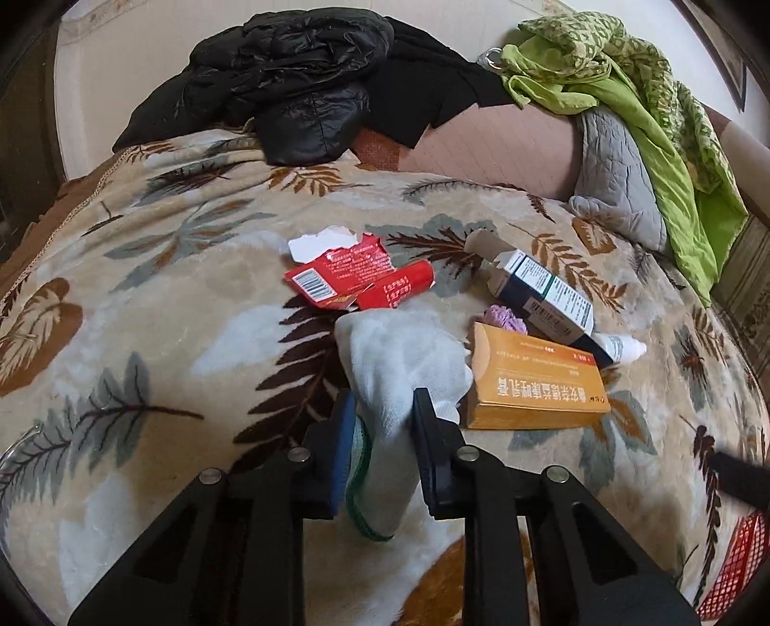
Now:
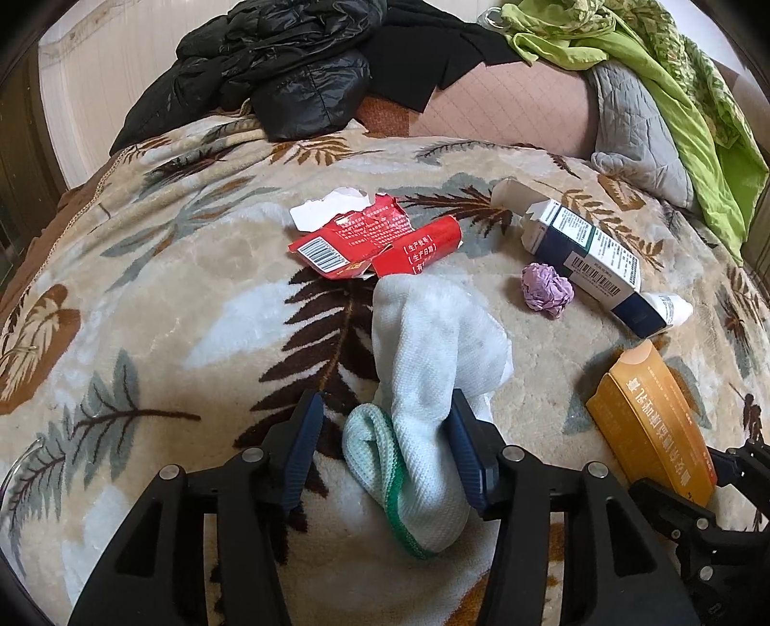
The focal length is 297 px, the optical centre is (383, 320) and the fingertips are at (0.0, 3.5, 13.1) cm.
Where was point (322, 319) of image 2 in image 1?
[310, 340]
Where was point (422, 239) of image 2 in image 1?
[400, 279]
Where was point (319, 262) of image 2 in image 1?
[310, 292]
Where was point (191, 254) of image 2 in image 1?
[199, 274]
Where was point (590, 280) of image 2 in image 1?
[545, 322]
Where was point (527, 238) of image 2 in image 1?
[492, 282]
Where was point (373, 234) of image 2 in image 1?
[358, 270]
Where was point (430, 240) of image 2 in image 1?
[407, 281]
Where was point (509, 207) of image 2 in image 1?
[480, 253]
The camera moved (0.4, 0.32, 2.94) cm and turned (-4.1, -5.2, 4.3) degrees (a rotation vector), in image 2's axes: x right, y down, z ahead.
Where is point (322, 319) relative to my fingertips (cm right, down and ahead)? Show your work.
Same point in image 1: (310, 340)
Lens distortion: small
Corrected for the turn = (310, 340) rotated by (4.1, 5.2, -4.3) degrees = (339, 323)
Disparity in x = 339 - 322 = 17 px
Pixels from centre = 339 - 383 = -44 px
Depth = (focal length * move right - pixels from centre * move ahead) / disparity = (297 * 0.4 - (-44) * 2.94) / 17 = (118.8 - (-129.36)) / 17 = 248.16 / 17 = 14.6 cm
Right of the camera = (x - centre x) * depth / focal length = (322 - 383) * 14.6 / 297 = -3.0 cm
Down from the camera = (y - centre y) * depth / focal length = (319 - 320) * 14.6 / 297 = 0.0 cm
Offset = (right, down, depth) - fingertips = (-3.0, 0.0, 14.6) - (0.0, 3.5, 13.1) = (-3.0, -3.5, 1.5) cm
Would the fingertips close on that exact spot? no
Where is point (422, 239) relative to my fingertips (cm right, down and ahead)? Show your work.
Same point in image 1: (400, 279)
Lens distortion: too large to triangulate
Estimated depth ~ 14.9 cm
Right of the camera = (x - centre x) * depth / focal length = (422 - 383) * 14.9 / 297 = 2.0 cm
Down from the camera = (y - centre y) * depth / focal length = (239 - 320) * 14.9 / 297 = -4.1 cm
Offset = (right, down, depth) - fingertips = (2.0, -4.1, 14.9) - (0.0, 3.5, 13.1) = (2.0, -7.6, 1.8) cm
Would the fingertips close on that exact spot? no
